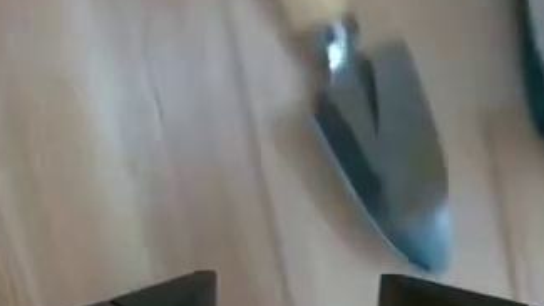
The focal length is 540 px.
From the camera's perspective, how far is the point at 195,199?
0.448 feet

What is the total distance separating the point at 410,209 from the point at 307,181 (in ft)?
0.112

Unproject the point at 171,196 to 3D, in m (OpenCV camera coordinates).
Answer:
(-0.025, 0.011, 0.134)

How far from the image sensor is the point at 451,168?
0.559ft

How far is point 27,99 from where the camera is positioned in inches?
4.81

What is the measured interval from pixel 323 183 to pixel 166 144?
0.149ft

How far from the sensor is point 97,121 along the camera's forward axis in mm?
128

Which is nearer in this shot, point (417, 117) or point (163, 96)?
point (163, 96)

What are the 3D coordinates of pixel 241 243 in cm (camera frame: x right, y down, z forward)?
(-0.8, 2.4, 14.1)

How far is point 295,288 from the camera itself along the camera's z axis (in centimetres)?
14.7

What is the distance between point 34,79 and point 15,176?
2.2 centimetres

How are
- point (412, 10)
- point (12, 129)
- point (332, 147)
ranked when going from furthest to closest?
point (412, 10) → point (332, 147) → point (12, 129)

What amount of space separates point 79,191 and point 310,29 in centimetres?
7.1

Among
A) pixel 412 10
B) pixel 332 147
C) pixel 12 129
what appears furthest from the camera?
pixel 412 10

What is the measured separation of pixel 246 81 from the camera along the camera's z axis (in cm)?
14.4

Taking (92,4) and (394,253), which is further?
(394,253)

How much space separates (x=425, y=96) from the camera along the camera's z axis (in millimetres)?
167

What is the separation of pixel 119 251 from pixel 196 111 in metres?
0.040

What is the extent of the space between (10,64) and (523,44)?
0.154 m

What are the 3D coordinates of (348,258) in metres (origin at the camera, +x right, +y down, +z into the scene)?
(0.022, 0.030, 0.154)

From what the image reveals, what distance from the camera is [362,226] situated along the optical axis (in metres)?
0.156

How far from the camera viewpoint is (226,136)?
141 mm
